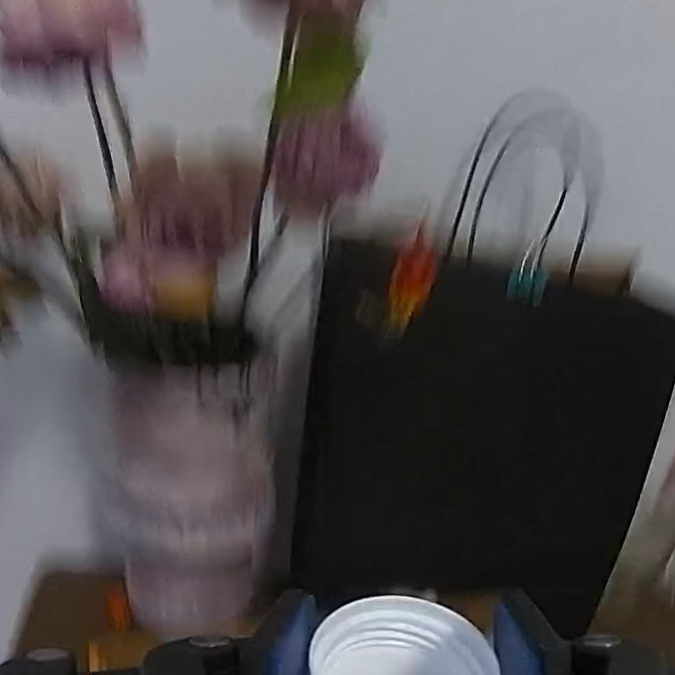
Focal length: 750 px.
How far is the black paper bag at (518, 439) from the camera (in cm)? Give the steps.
Physical span: about 25.7 cm
Opposite edges: (305, 406), (651, 461)
Span in pixels = sqrt((651 - 305)^2 + (461 - 406)^2) = 350 px
Depth = focal length * physical span / span in pixels = 750 * 25.7 / 350 = 55.1 cm
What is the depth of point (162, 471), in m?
0.479
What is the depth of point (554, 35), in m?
0.496
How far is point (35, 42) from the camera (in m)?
0.227
